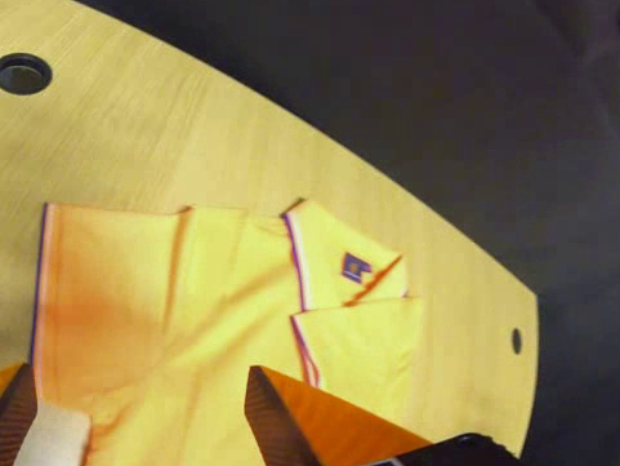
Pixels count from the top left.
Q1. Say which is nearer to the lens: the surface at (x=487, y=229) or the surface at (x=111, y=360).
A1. The surface at (x=111, y=360).

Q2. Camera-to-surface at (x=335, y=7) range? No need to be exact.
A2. About 37 cm.

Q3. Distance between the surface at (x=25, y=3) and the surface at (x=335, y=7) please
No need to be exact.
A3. About 33 cm.

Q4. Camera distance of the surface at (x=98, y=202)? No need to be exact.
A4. About 27 cm.

